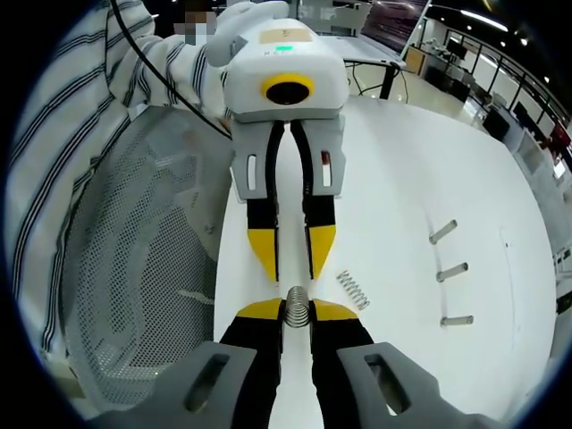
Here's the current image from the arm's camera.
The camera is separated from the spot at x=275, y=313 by 9.0cm.
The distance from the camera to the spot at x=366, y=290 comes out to 21.0cm.
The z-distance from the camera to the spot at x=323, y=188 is 13.5cm.
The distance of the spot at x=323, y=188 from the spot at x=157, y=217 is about 20.8cm.
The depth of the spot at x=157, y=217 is 20.0cm.
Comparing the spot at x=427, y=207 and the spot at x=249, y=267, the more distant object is the spot at x=427, y=207.
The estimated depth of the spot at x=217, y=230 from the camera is 28.5cm.
